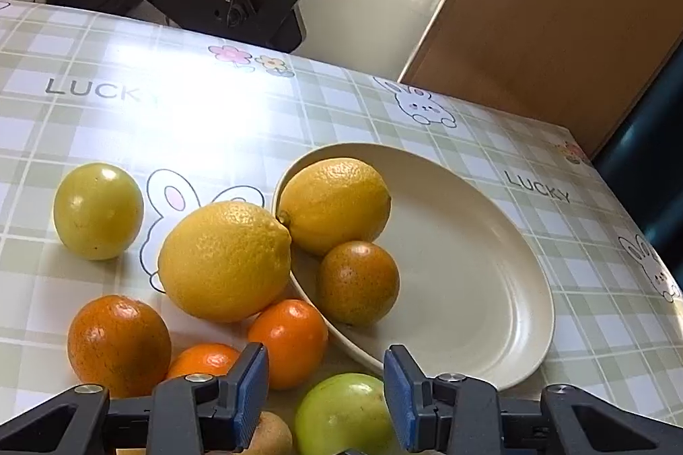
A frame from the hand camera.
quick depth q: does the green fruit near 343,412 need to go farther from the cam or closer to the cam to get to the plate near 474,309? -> farther
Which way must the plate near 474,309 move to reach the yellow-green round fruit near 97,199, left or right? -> left
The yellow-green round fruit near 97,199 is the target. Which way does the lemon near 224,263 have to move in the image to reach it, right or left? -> left
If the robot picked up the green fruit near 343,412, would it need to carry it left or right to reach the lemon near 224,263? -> left
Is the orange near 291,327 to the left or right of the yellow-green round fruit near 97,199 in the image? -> right
